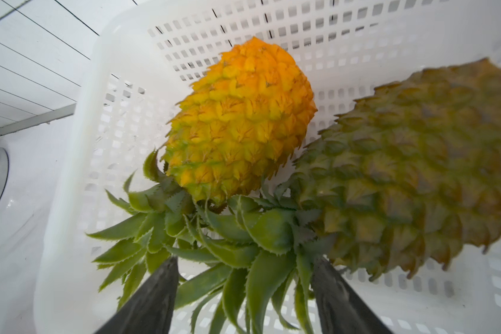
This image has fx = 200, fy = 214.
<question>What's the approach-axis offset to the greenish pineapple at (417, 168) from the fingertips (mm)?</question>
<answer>16 millimeters</answer>
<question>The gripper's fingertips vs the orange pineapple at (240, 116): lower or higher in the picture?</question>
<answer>lower</answer>
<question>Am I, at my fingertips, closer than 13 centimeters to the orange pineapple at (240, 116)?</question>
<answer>yes</answer>
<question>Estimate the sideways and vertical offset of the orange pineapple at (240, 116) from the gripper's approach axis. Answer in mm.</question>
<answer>left: 5 millimeters, up: 48 millimeters</answer>
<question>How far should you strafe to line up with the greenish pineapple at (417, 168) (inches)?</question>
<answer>right: 3.0 inches</answer>
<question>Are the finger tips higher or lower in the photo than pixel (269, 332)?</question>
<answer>higher</answer>
